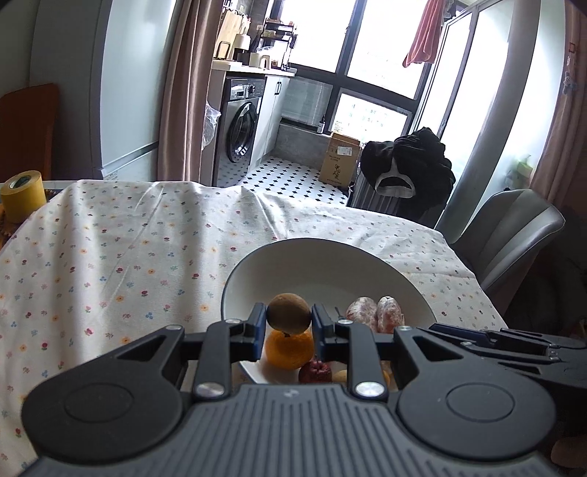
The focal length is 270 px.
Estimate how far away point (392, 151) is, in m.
1.105
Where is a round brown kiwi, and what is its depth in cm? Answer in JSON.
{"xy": [288, 310], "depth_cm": 13.8}
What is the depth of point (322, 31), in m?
2.066
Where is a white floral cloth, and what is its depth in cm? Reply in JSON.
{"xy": [113, 262], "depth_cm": 25.3}
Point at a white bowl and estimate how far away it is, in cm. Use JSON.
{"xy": [331, 274], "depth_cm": 29.5}
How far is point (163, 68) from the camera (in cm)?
79.8
